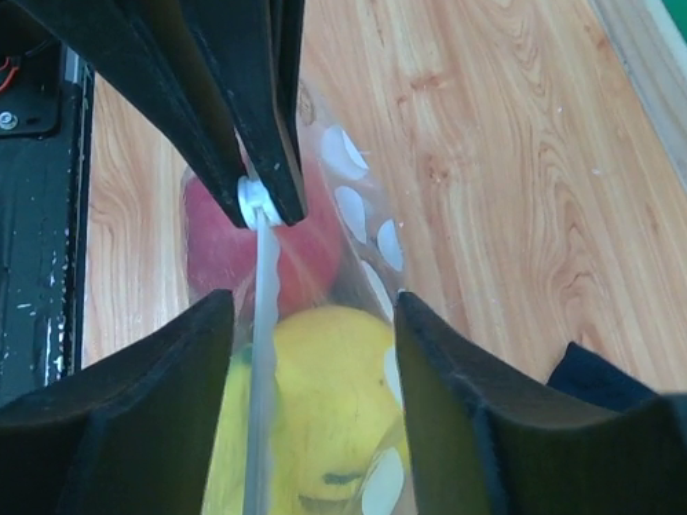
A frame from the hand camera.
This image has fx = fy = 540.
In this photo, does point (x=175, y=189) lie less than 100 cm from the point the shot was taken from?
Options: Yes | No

Yes

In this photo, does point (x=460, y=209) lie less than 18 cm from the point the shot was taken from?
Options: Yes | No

No

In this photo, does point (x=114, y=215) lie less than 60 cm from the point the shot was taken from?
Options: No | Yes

Yes

